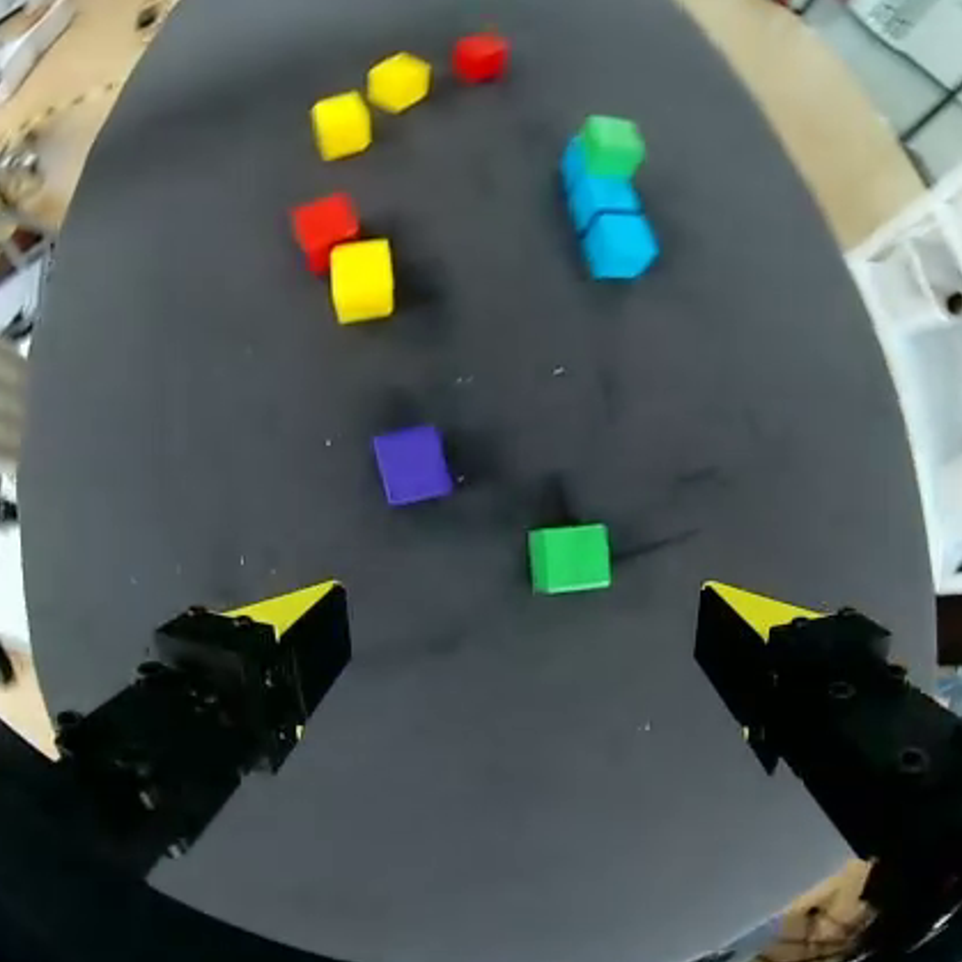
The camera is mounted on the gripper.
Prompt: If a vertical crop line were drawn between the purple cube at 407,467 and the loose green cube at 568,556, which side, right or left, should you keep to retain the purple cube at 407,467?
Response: left

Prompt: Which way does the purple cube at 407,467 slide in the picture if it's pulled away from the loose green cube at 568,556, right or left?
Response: left

